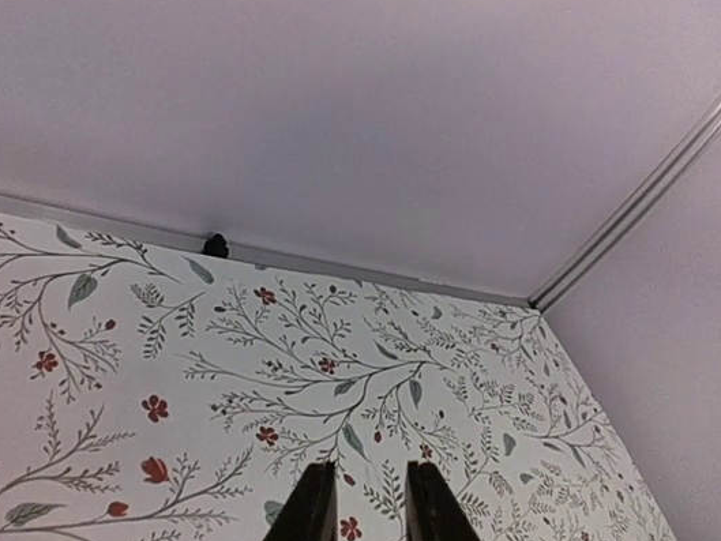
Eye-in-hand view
Q1. How far back from the lens is the small black knob at (214,245)?
A1. ~15.3 inches

Q2. how far away is the small black knob at (214,245) from the point at (136,239)
A2. ~2.8 inches

Q3. How far apart, point to point, are the point at (281,481) and the point at (601,368)?
A3. ~23.3 inches

Q4. Checking: how far is the point at (652,151) from my camera right now?
A4. ~22.3 inches

